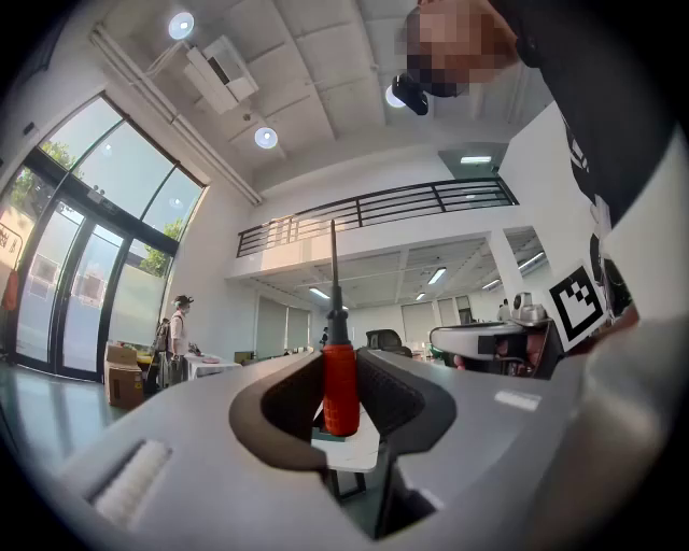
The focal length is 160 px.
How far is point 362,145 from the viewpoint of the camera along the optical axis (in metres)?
3.587

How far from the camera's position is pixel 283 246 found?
307.5cm

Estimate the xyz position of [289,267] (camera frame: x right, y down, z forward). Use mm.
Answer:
(-976, -97, 3014)

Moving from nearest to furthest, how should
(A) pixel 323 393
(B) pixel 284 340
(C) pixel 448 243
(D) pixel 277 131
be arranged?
(A) pixel 323 393 → (C) pixel 448 243 → (D) pixel 277 131 → (B) pixel 284 340

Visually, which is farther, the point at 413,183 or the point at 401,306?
the point at 401,306

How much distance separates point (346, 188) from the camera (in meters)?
3.508

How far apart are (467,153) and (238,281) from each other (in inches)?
280.33

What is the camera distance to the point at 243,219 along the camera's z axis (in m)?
4.066

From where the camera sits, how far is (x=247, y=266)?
3259 mm

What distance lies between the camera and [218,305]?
308.1 centimetres

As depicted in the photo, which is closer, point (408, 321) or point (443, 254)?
point (443, 254)

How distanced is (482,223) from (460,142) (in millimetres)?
2844

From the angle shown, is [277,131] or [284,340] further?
[284,340]

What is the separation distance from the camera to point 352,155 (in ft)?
11.618

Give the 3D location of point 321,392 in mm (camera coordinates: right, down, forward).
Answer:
(-12, 78, 91)

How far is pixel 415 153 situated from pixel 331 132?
2323mm

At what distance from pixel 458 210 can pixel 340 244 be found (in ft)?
7.375

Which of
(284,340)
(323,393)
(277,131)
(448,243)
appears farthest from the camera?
(284,340)

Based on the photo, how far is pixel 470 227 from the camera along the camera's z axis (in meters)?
2.153

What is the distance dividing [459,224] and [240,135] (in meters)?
5.517

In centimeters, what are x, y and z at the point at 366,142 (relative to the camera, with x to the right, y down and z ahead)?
(70.0, -344.9, 359.0)

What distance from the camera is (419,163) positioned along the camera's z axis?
321.6 centimetres

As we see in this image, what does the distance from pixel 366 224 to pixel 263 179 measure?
3662 mm
